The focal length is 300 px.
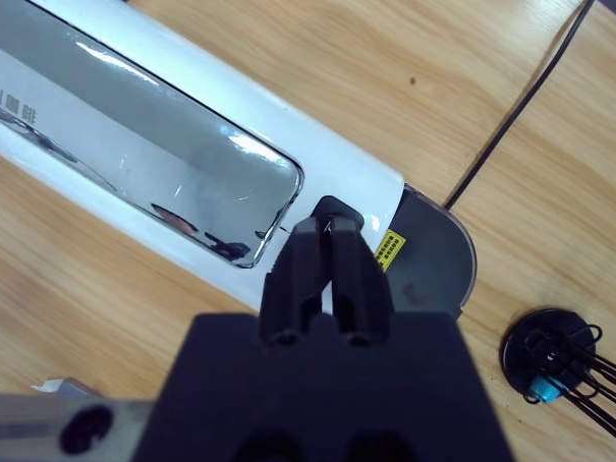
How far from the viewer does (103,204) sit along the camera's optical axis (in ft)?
0.45

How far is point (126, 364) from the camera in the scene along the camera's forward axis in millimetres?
369

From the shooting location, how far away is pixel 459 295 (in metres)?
0.17

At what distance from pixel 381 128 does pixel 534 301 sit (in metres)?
0.27

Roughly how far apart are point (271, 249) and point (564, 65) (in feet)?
1.29

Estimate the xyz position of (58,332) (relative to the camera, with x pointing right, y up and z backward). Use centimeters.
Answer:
(-30.2, -12.3, -37.2)

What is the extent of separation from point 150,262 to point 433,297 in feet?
1.04

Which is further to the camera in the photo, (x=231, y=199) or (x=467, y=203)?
(x=467, y=203)

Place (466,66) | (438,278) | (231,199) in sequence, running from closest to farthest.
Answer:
(231,199), (438,278), (466,66)

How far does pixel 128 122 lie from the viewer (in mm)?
125

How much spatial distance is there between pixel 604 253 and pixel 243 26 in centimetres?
47.4

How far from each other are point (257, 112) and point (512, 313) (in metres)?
0.36

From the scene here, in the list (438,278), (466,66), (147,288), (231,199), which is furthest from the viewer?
(147,288)

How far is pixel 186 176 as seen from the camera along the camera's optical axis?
4.92 inches

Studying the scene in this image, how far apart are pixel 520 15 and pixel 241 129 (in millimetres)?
366

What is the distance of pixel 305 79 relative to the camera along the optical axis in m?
0.33

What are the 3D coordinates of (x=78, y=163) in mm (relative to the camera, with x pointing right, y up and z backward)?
(-95, 28, -130)

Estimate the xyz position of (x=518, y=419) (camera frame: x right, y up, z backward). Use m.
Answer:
(0.257, -0.230, -0.344)

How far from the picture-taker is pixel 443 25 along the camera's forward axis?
0.32 m

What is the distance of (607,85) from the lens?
309 millimetres

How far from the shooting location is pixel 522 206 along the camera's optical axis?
0.33 metres

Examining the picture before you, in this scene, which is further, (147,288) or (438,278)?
(147,288)

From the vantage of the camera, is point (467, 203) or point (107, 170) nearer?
point (107, 170)
